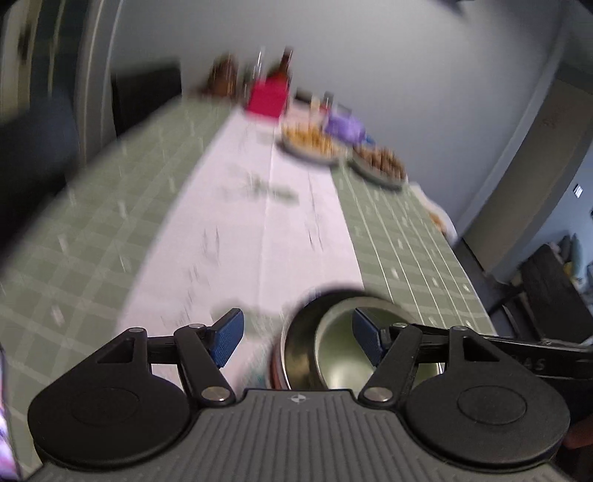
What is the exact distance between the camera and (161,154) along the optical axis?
19.29 inches

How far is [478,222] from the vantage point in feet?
7.897

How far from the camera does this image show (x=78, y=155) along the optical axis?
417mm

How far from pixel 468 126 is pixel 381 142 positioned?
0.502 meters

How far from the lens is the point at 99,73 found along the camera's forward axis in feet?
2.640

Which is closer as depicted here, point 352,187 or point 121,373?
point 121,373

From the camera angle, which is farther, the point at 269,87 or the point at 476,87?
the point at 476,87

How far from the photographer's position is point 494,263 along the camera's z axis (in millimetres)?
2152

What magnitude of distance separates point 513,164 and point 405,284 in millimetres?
2522

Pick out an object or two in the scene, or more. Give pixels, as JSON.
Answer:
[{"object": "pale green inner bowl", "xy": [341, 356]}]

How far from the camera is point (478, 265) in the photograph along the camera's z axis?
2.345m

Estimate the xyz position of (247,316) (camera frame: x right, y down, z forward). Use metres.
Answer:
(-0.056, 0.077, 0.300)

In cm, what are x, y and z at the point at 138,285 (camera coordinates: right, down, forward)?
(-18.0, 4.3, 27.4)

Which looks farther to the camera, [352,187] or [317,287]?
[352,187]

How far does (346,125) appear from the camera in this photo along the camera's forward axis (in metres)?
0.916

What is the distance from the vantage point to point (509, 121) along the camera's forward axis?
1067mm

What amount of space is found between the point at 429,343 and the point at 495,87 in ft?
5.037

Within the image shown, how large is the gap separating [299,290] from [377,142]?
104.6 cm
